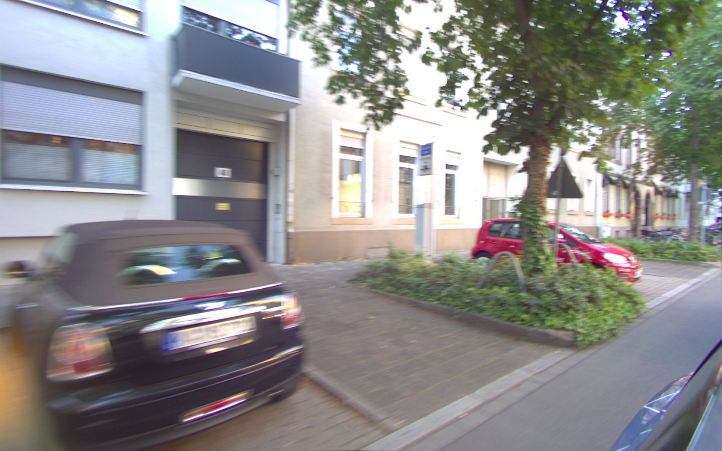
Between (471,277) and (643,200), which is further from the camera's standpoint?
(643,200)

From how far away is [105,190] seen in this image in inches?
270

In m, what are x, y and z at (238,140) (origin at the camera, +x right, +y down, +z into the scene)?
(-2.92, -1.92, 9.28)

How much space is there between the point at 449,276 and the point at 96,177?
6.91 meters

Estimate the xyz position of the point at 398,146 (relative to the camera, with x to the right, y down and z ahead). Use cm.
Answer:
(134, -230, 1193)

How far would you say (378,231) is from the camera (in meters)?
11.4

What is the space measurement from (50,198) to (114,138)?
1480 millimetres

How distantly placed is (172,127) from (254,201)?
2.58 metres

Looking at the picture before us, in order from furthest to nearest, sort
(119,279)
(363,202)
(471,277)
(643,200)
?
(643,200) → (363,202) → (471,277) → (119,279)

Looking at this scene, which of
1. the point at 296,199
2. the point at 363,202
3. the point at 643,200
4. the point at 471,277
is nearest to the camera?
the point at 471,277

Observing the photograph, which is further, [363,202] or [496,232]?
[363,202]

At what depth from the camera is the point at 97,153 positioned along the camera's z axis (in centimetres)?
704

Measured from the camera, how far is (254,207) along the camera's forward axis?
31.4ft

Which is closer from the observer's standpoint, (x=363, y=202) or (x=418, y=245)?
(x=418, y=245)

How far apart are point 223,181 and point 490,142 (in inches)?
241

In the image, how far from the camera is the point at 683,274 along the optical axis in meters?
10.1

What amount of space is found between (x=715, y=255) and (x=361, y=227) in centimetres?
1206

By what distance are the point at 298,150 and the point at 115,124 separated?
398 cm

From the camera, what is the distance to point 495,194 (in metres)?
16.7

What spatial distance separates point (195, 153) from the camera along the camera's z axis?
8.66 meters

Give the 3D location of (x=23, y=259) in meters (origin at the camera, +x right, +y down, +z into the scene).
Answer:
(-2.94, 0.33, 3.30)

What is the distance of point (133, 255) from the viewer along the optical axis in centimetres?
280

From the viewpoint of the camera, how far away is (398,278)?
7.05 meters
